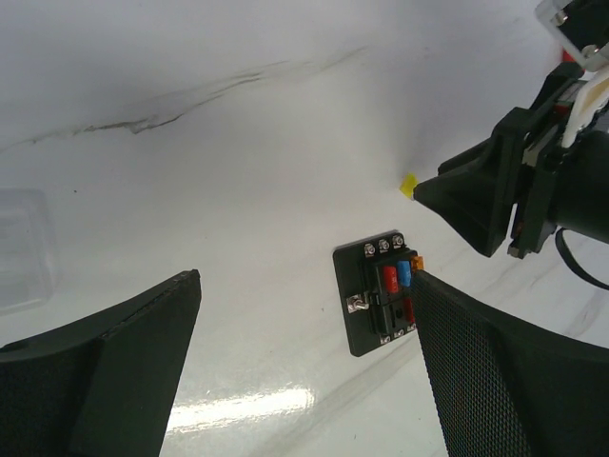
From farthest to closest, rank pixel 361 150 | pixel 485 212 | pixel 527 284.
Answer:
pixel 527 284
pixel 361 150
pixel 485 212

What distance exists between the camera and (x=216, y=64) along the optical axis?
0.241 m

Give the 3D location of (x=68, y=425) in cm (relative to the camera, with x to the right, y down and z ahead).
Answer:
(-4.5, 3.8, 7.1)

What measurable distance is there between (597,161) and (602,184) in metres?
0.013

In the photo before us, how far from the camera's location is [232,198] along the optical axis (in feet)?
0.808

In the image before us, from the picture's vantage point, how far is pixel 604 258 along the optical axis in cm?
51.2

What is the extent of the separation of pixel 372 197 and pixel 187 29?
0.178 metres

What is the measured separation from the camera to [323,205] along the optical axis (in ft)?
0.922

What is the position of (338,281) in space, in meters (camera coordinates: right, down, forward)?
(0.026, 0.039, 0.286)

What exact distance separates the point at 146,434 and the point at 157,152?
0.540ft

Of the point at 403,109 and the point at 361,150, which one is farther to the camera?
the point at 403,109

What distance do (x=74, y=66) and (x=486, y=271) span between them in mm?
383

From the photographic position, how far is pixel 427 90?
0.338m

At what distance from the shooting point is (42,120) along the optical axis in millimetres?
195

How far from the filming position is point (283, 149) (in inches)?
10.43

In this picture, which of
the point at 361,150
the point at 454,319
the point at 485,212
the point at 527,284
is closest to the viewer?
the point at 454,319

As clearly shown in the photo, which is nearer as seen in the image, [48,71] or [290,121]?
[48,71]

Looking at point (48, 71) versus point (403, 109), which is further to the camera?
point (403, 109)

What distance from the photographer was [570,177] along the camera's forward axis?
0.199 m

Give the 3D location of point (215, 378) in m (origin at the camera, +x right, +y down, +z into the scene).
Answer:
(-0.058, 0.096, 0.240)

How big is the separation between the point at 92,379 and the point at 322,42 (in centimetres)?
27.4

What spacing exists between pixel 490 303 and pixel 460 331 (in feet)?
1.050

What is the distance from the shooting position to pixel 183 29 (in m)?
0.231
